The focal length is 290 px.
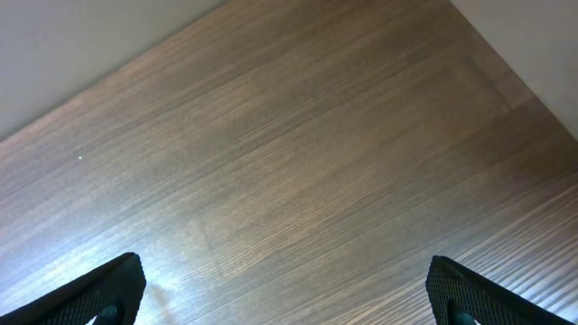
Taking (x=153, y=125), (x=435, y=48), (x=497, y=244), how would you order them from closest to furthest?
(x=497, y=244) < (x=435, y=48) < (x=153, y=125)

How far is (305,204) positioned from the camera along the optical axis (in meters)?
0.402

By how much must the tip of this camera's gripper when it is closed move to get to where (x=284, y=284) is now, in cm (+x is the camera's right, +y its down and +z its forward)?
(-0.3, 12.8, 29.0)

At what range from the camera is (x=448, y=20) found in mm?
430

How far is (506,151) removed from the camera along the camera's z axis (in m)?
0.383

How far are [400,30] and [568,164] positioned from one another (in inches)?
11.16

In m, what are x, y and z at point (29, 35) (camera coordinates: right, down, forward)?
(-0.331, -0.162, 0.374)

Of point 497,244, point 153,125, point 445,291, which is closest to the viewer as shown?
point 445,291

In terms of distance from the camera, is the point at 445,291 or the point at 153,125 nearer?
the point at 445,291

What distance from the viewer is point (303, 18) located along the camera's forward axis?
46.3cm

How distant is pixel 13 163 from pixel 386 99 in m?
0.601

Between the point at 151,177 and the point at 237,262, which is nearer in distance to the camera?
the point at 237,262

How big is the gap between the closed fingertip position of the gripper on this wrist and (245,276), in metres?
0.327

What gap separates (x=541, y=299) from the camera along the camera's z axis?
34.4cm

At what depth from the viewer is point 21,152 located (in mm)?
479

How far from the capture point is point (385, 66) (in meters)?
0.428

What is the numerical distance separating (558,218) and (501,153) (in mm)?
99

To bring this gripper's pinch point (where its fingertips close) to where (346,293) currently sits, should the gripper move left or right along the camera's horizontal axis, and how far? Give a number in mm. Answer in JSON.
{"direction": "right", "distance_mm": 77}

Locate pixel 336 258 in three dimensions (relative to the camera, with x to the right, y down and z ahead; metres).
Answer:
(0.065, 0.127, 0.383)

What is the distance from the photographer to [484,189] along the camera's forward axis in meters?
0.376

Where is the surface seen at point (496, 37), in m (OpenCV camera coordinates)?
(0.287, -0.169, 0.396)

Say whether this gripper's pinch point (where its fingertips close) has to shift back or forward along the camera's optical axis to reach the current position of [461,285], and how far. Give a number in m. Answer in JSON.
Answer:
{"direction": "back", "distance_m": 0.018}

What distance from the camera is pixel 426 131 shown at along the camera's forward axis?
401mm

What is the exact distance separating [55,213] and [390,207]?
0.500m

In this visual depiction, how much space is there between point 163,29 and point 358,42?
0.314 meters

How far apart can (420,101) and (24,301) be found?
0.642 m
